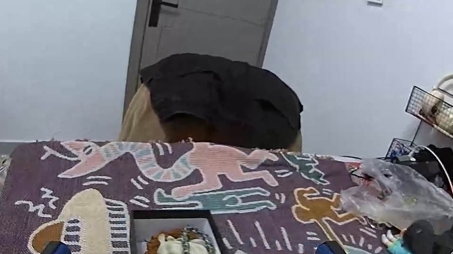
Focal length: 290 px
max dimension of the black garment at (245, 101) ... 49.1 centimeters
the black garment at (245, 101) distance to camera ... 81.5 centimeters
